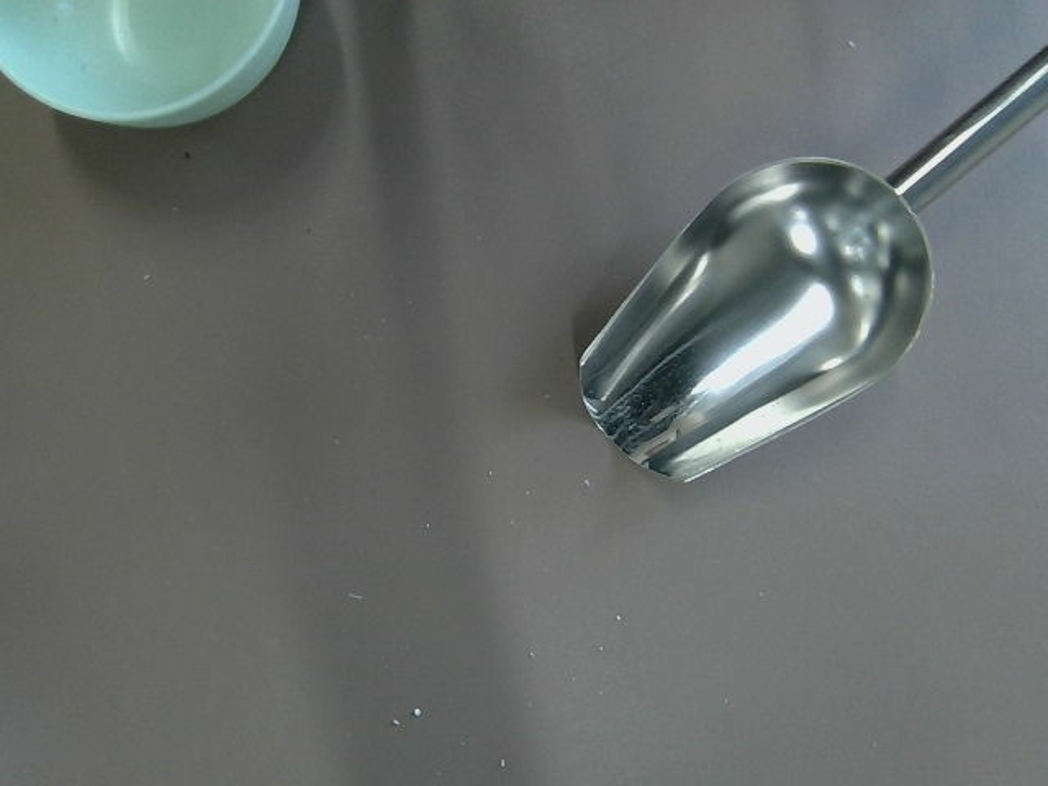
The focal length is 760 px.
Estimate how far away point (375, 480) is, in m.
0.343
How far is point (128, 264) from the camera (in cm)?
34.5
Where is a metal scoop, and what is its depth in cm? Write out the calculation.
Location: (760, 320)
Endpoints: (779, 163), (893, 363)
Apparent size = √((893 − 779)² + (363 − 163)²) = 230 px
Physical size ≈ 9.1 cm
Distance from the camera = focal length × physical size / apparent size = 760 × 9.1 / 230 = 30.1 cm
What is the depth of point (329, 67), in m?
0.337
